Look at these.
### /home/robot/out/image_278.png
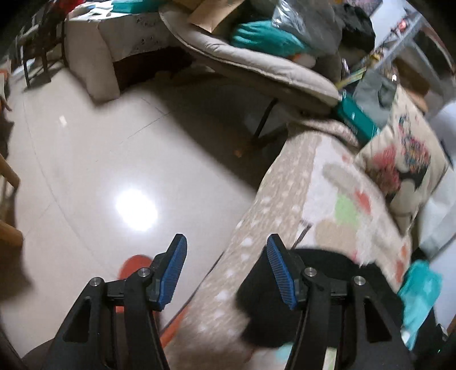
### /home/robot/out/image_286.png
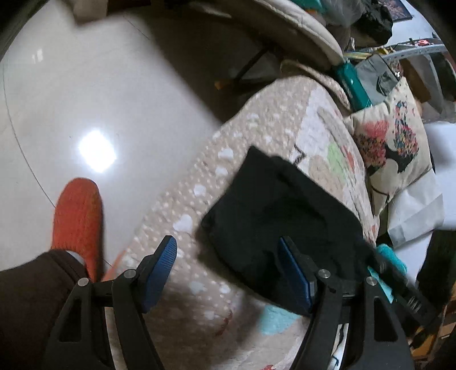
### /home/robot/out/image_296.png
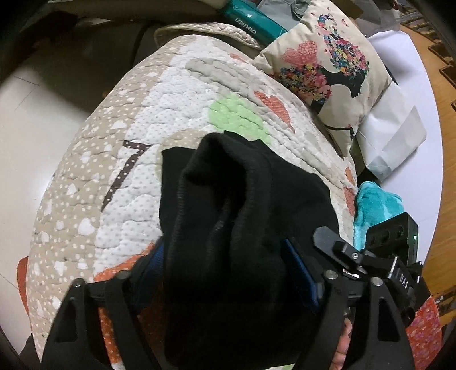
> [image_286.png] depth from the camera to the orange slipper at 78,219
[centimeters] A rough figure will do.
24 centimeters
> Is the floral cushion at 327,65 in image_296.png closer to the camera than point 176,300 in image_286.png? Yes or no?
No
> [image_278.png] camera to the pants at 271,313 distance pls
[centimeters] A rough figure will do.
17 centimeters
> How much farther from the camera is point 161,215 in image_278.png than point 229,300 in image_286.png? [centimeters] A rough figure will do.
41 centimeters
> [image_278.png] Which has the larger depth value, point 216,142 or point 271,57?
Point 216,142
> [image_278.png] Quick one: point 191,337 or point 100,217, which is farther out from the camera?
Point 100,217
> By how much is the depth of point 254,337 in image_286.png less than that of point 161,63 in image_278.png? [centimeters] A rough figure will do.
63 centimeters
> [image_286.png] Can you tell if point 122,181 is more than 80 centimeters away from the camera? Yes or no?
No
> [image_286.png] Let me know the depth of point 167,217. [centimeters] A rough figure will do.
15 centimeters
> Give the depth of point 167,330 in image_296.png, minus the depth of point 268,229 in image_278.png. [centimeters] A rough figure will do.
-18 centimeters
